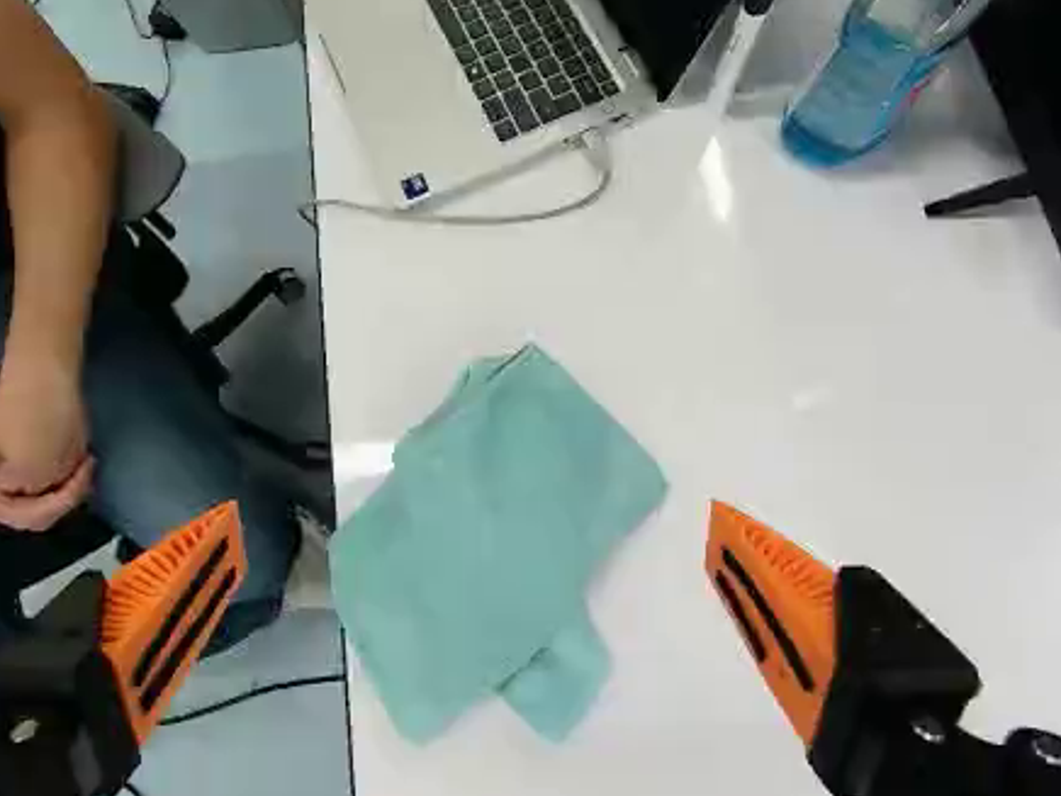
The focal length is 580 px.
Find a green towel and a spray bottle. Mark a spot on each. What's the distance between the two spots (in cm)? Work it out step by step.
Green towel: at (497, 541), depth: about 36.3 cm
Spray bottle: at (908, 13), depth: about 32.1 cm
Gap in the image plane: about 38.2 cm
Depth gap = 36.3 - 32.1 = 4.2 cm
Straight-line distance = sqrt(gap in the image plane^2 + depth gap^2) = sqrt(38.2^2 + 4.2^2) = 38.4 cm
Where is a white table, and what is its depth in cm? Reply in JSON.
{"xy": [809, 354], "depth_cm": 40.0}
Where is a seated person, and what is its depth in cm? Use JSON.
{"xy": [27, 439], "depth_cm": 45.5}
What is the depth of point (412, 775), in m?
0.35
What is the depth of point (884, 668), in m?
0.11
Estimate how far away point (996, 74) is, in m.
0.39
